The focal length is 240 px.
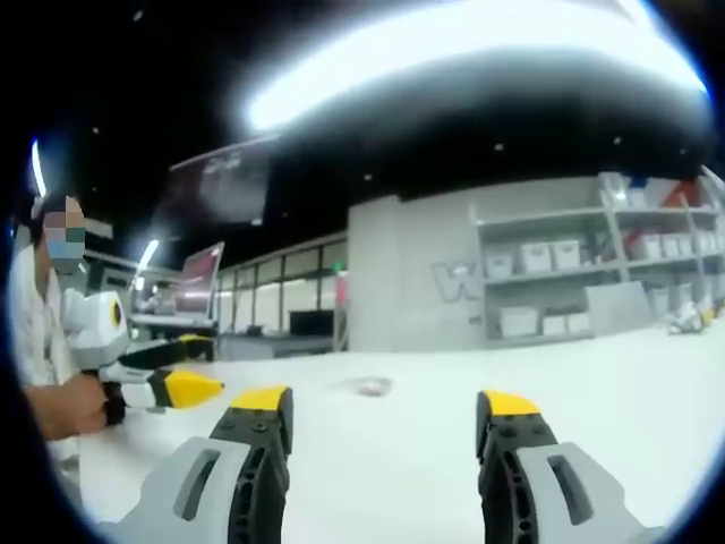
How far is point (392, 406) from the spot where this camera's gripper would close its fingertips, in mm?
264

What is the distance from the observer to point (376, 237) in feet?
10.149

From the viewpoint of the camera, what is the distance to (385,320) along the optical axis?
2.835m

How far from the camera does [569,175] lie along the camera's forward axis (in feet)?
7.066

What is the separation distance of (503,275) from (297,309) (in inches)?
135.11

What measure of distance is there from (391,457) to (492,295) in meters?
2.581

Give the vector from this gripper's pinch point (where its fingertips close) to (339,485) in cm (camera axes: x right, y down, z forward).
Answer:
(-4.2, 10.2, 0.7)

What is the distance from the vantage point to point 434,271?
9.317 ft

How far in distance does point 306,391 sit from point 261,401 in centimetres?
39.5

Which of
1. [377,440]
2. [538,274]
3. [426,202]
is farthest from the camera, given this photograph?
[426,202]

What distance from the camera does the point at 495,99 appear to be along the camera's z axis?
1.476 meters

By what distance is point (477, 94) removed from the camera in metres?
1.480

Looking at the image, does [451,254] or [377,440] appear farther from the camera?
[451,254]

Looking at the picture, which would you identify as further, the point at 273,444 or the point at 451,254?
the point at 451,254

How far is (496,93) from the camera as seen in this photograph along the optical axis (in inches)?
55.49

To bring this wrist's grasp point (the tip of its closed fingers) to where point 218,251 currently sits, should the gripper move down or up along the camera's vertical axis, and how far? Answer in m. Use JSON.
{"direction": "up", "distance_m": 0.153}

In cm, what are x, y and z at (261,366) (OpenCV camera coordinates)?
(-37.1, 26.6, 66.2)

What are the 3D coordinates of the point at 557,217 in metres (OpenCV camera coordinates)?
(1.730, -0.633, 1.789)

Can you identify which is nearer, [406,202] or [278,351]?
[278,351]

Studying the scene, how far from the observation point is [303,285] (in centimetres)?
427.8

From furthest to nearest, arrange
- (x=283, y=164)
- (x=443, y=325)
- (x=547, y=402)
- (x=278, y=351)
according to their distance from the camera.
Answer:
(x=283, y=164) → (x=278, y=351) → (x=443, y=325) → (x=547, y=402)

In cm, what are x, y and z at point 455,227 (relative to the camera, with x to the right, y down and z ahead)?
(95.9, -68.7, 283.1)

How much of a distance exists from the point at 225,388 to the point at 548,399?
1.874 feet

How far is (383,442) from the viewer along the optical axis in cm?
21.9

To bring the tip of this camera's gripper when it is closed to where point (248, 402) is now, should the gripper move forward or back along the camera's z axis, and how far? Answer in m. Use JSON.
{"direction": "back", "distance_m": 0.045}

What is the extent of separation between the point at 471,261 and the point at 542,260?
98.3 centimetres

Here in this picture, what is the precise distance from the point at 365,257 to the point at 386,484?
3.005 m
